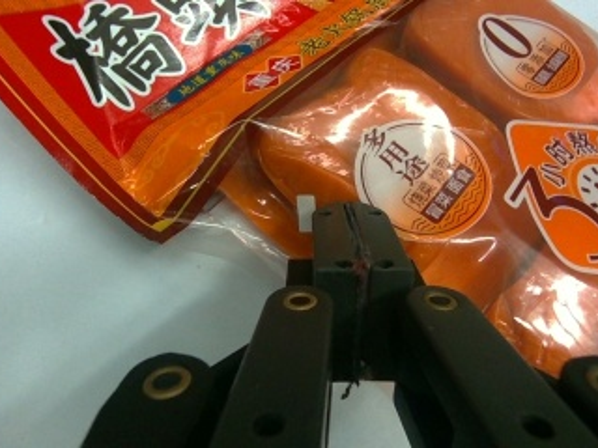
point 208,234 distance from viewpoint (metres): 0.098
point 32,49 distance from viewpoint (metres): 0.114
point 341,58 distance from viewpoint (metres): 0.110
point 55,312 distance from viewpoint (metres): 0.101
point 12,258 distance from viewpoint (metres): 0.104
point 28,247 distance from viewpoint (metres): 0.106
